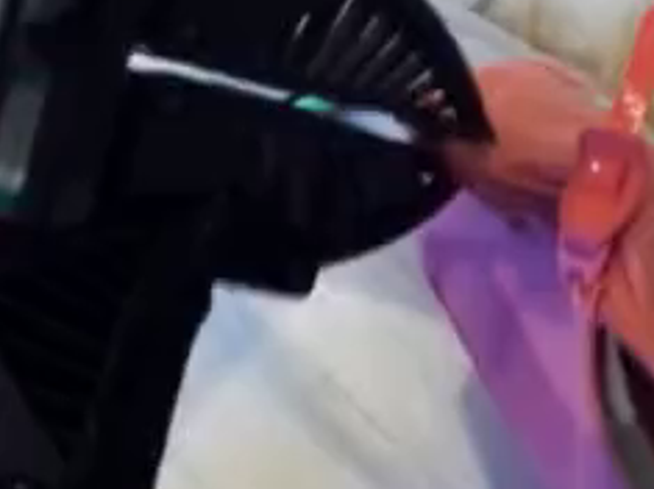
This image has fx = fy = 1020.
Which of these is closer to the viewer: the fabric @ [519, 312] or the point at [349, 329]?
fabric @ [519, 312]

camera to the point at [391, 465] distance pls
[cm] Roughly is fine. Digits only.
36

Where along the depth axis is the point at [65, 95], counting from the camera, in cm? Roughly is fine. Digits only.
19

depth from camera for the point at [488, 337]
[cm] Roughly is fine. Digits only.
29

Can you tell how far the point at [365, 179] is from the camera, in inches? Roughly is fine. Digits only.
10

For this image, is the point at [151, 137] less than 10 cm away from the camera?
No.

